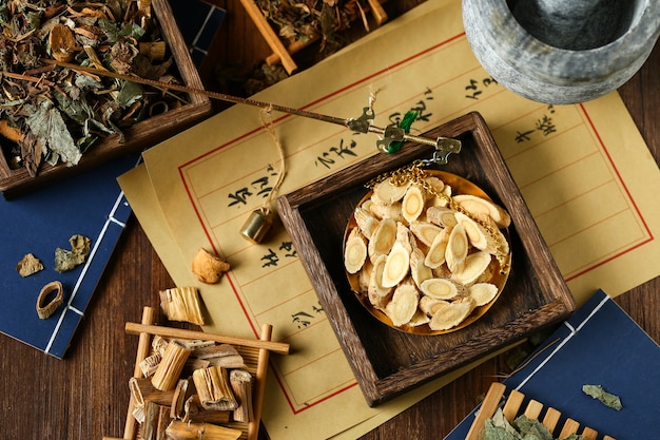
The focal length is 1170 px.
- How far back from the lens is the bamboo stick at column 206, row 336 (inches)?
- 28.4 in, roughly.
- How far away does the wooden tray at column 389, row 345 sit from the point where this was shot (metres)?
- The wooden tray at column 389, row 345 sits about 0.715 m away.
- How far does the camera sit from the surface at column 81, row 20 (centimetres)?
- Estimated at 69.2 cm.
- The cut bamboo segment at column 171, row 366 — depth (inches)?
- Somewhere near 27.6 in.
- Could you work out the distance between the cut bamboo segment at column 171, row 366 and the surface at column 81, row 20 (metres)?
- ~0.212 m
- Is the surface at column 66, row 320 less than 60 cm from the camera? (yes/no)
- No
